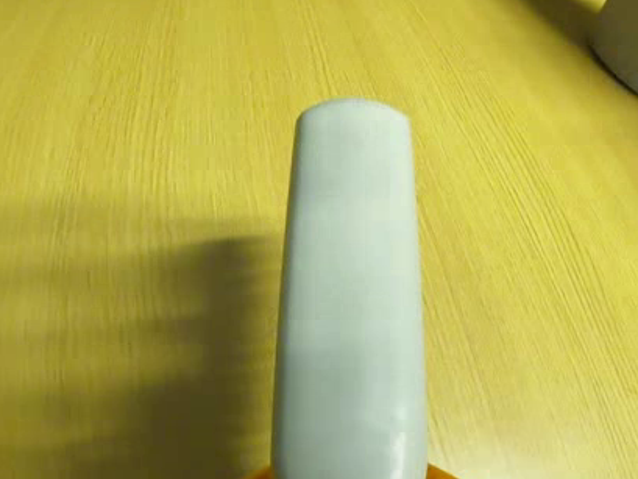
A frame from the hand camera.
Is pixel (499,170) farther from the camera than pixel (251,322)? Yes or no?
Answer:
yes
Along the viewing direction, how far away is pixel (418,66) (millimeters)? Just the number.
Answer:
391
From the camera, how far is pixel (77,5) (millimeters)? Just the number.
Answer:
388
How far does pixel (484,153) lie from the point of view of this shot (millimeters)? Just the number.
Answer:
341
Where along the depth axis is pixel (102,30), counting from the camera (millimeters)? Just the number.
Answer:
367
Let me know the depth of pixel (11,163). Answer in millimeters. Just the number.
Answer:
279
